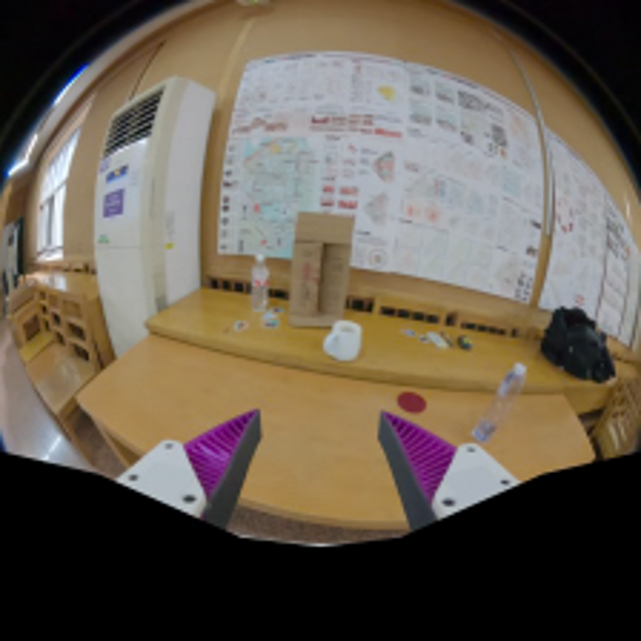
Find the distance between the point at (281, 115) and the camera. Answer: Close to 859 mm.
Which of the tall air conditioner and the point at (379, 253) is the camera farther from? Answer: The point at (379, 253) is farther.
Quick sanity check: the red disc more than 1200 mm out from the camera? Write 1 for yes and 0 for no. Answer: 0
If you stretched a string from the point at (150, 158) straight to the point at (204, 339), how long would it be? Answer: Around 741 mm.
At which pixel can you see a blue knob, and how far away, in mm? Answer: This photo doesn't show any blue knob.
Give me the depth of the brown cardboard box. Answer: 968 mm, roughly.
